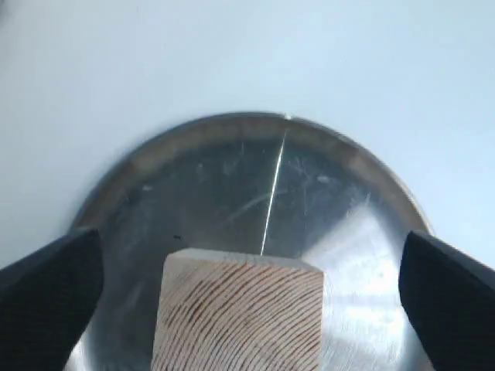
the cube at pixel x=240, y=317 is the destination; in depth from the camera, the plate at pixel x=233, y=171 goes closer
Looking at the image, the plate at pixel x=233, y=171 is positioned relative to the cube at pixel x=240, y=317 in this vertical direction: up.
